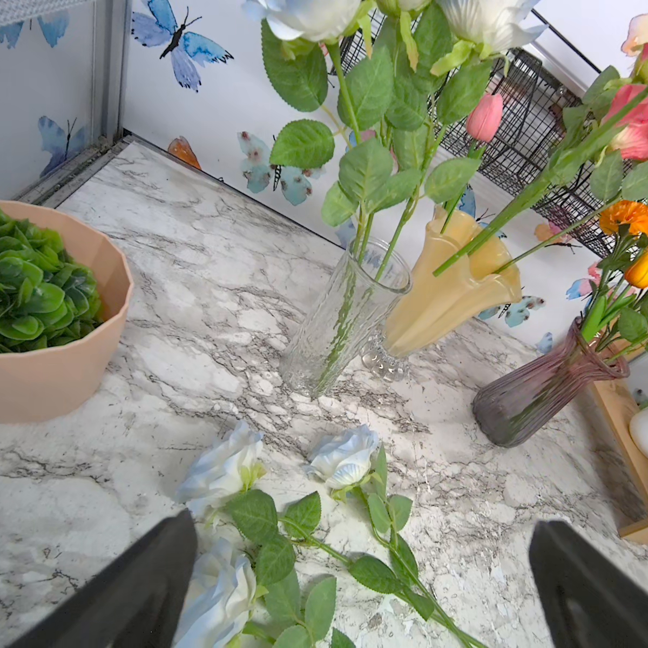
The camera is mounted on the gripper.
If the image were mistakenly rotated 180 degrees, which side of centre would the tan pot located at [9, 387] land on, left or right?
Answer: right
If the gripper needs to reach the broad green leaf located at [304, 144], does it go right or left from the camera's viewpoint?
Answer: left
